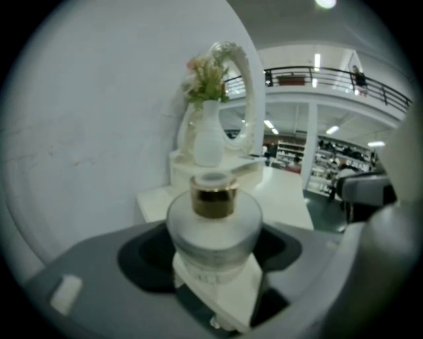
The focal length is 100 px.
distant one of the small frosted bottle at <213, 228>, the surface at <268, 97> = The surface at <268, 97>.
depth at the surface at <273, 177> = 545 mm.
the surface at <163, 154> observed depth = 326 mm.
